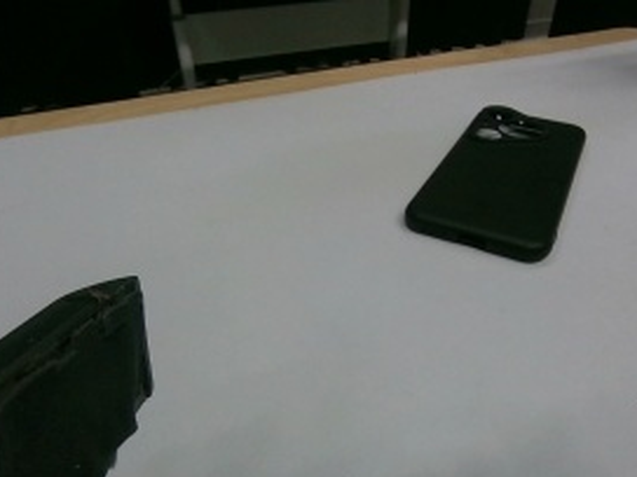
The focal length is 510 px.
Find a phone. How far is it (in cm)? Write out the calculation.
Position in the image: (499, 181)
Endpoints: (441, 163), (565, 197)
Apparent span = √((565 − 441)² + (197 − 163)²) = 129 px
Physical span ≈ 7.4 cm
Distance = focal length × physical span ÷ apparent span = 510 × 7.4 ÷ 129 = 29.3 cm
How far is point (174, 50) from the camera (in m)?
1.577
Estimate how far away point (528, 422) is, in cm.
18.2
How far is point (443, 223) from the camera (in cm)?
26.2
